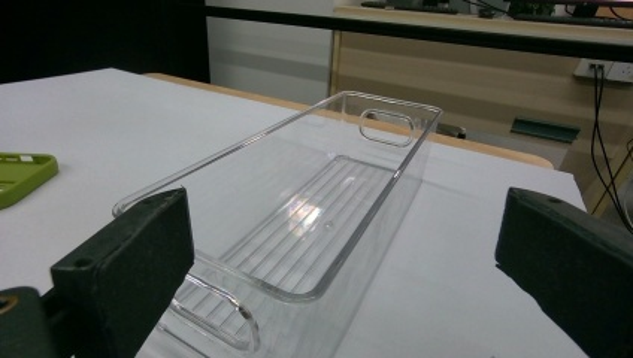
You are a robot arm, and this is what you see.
Prompt: How far away from the viewer does point x=285, y=44 sit in m? Return JSON.
Response: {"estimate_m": 1.56}

Prompt: How far away from the viewer does point x=187, y=75 sit in m? Return JSON.
Response: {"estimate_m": 1.64}

Prompt: How far away from the viewer does point x=454, y=243 sit in m? Return JSON.
Response: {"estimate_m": 0.24}

Prompt: How far away from the viewer does point x=61, y=242 sit in m? Return JSON.
Response: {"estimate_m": 0.22}

Prompt: How far away from the viewer does point x=275, y=93 sit in m? Return JSON.
Response: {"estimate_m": 1.71}

Prompt: How far away from the viewer does point x=224, y=164 sit in m? Return JSON.
Response: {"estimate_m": 0.20}

